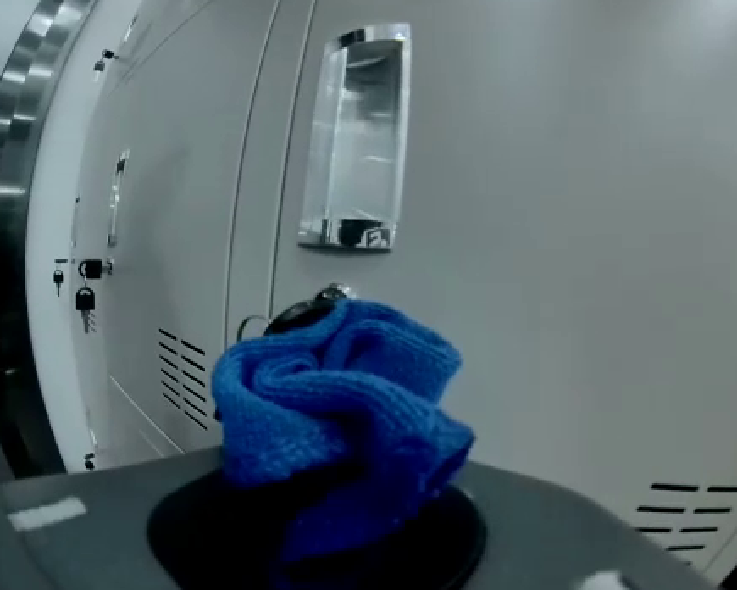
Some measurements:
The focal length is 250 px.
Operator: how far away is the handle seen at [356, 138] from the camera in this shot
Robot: 9.5 cm
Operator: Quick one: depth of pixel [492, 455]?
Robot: 8.1 cm
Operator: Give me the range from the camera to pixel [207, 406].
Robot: 13.7 cm
